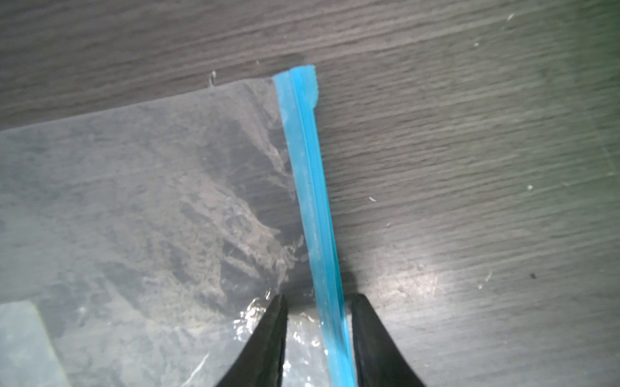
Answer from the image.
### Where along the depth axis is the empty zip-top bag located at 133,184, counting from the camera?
8.2 centimetres

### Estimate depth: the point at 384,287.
9.2 centimetres

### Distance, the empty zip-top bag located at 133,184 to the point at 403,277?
11.3 centimetres

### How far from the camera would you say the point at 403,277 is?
9.1 centimetres

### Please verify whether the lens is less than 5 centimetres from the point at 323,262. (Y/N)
N

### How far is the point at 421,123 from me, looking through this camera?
8.1 centimetres

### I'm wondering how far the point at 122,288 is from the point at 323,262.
8.3 centimetres

